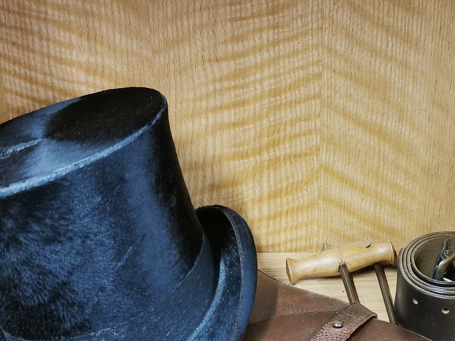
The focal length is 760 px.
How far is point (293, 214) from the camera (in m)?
0.753
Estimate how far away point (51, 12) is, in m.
0.661
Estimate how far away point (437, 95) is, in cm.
71.0
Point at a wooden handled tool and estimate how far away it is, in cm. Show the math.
Pixel: (348, 266)
Opposite edges: (285, 260), (393, 264)
Size in the image = sqrt((393 - 285)**2 + (264 - 260)**2) = 108 px
Physical size ~ 10.1 cm
Depth = focal length * physical size / size in the image = 760 * 10.1 / 108 = 71.1 cm
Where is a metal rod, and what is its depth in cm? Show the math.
Pixel: (385, 293)
Opposite edges: (377, 263), (393, 323)
Size in the image = sqrt((393 - 377)**2 + (323 - 263)**2) = 62 px
Physical size ~ 5.5 cm
Depth = focal length * physical size / size in the image = 760 * 5.5 / 62 = 67.4 cm
